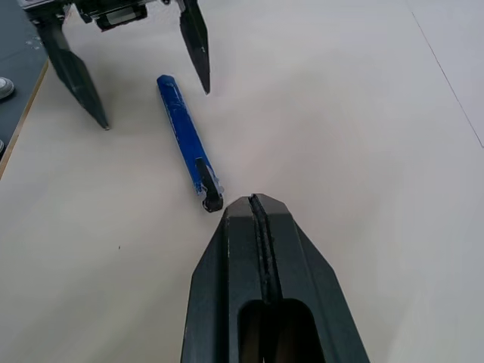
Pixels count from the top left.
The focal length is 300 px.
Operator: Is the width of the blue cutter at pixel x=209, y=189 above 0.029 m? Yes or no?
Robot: No
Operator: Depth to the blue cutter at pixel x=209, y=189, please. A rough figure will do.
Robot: About 17 cm
